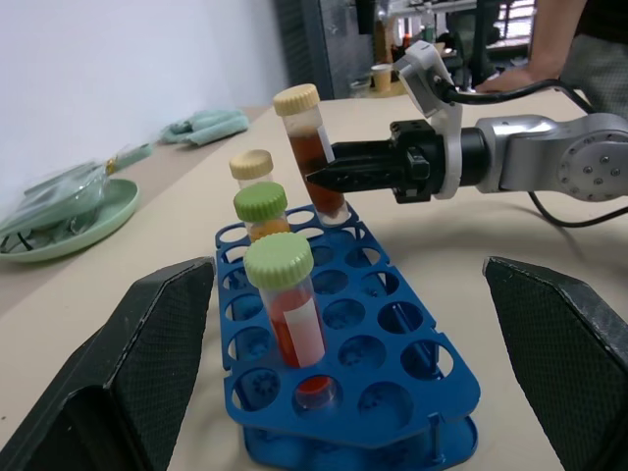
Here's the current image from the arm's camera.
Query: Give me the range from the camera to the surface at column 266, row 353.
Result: Maybe 8.8 in.
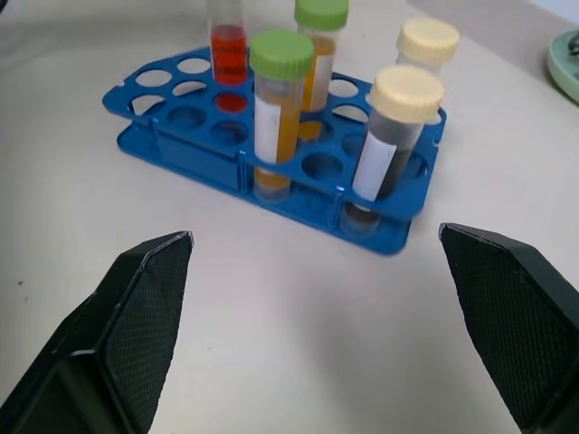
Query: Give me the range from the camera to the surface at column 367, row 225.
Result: Maybe 9.5 in.
